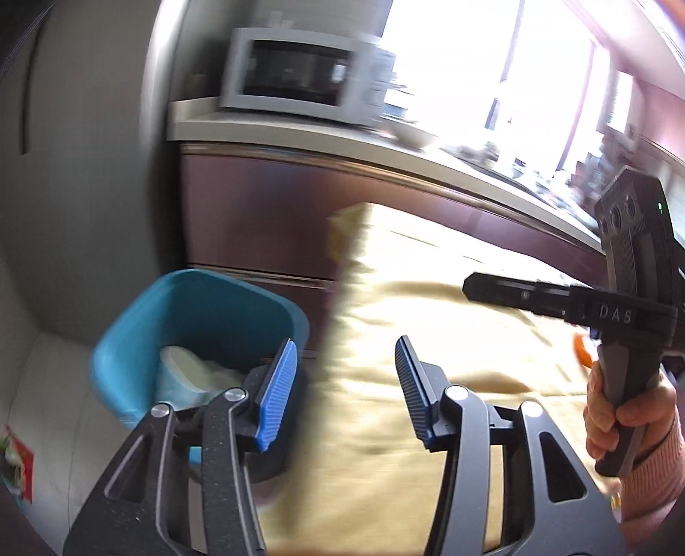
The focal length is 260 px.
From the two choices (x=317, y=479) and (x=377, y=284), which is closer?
(x=317, y=479)

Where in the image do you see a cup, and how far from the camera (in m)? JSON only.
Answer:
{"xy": [180, 372], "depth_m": 0.255}

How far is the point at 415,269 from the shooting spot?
0.298 m

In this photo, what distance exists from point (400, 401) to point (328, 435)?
2.19 inches

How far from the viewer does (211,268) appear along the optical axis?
61.2cm

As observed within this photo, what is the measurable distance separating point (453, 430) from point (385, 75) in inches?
29.65

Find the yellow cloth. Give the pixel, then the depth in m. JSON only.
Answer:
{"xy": [450, 342], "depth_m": 0.222}

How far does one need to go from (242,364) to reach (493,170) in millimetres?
1261

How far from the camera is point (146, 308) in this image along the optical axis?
23.0 centimetres

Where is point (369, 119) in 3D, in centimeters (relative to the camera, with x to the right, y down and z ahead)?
(6.6, -42.9, 62.5)

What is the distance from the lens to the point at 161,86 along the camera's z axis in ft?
0.991

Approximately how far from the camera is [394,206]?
57.4 cm

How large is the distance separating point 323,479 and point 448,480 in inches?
3.95

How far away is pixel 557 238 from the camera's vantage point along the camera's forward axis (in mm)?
699

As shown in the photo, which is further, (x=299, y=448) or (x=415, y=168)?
(x=415, y=168)

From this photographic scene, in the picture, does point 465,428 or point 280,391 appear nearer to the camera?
point 465,428

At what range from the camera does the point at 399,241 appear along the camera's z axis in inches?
13.43

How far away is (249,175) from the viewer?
19.27 inches

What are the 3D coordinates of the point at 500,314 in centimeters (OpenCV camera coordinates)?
(18.6, 4.5, 27.5)
